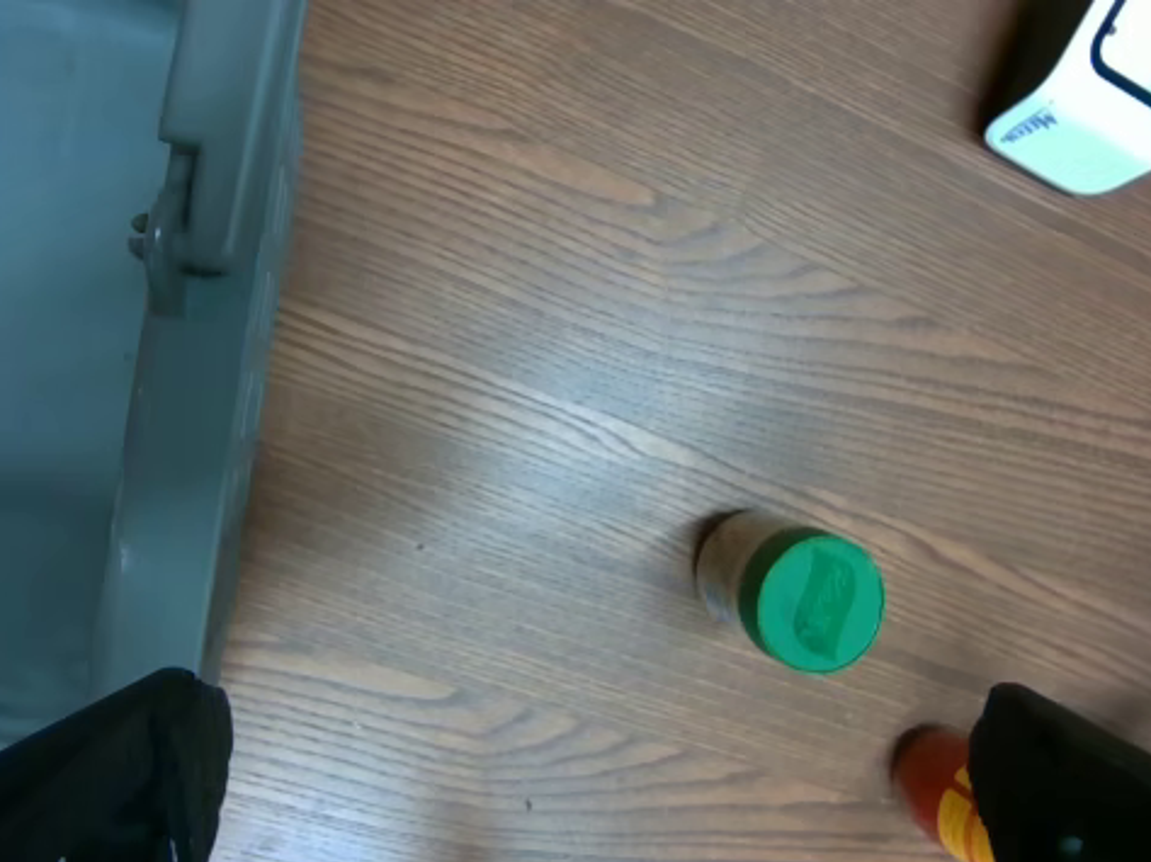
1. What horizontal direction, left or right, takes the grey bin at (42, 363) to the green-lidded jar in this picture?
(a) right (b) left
(a)
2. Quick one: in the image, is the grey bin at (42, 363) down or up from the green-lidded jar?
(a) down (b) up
(b)
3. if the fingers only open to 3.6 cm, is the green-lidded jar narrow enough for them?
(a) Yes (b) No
(b)
